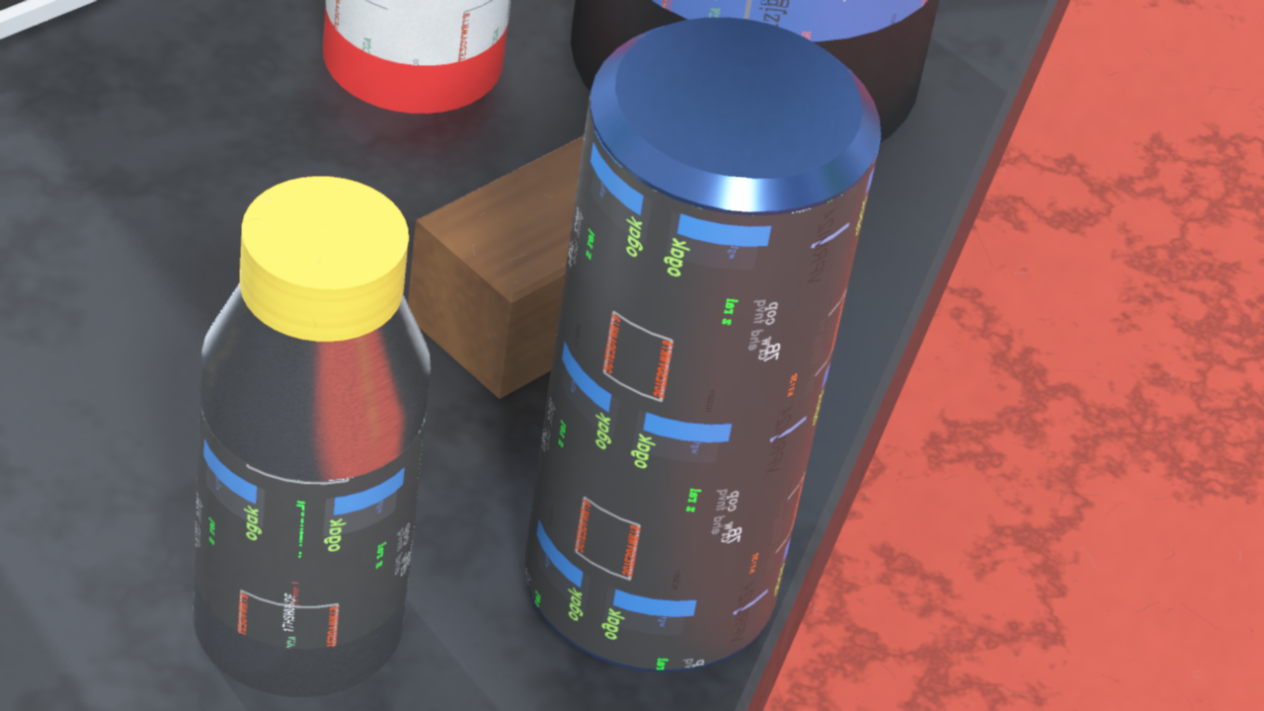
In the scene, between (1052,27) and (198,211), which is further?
(1052,27)

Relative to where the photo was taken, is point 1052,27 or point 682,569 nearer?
point 682,569

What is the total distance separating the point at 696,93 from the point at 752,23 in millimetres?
24

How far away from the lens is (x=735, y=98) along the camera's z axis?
0.580 m

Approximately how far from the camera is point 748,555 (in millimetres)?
635

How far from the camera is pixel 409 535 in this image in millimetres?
631

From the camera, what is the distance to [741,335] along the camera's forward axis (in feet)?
1.924

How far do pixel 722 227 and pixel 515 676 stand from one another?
12.8 cm

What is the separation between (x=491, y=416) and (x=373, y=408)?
0.370 ft

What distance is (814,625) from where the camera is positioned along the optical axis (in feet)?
5.582

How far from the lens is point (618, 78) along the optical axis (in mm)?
580

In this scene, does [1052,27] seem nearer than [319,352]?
No

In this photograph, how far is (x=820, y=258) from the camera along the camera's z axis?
0.581m

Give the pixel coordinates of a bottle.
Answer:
(310,444)

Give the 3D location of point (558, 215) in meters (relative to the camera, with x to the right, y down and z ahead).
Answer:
(-0.016, -0.031, 0.706)

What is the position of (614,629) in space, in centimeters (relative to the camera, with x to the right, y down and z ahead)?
(-0.3, 5.5, 64.5)

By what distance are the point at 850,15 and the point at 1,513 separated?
22.5 cm

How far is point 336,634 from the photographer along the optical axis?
0.631 m
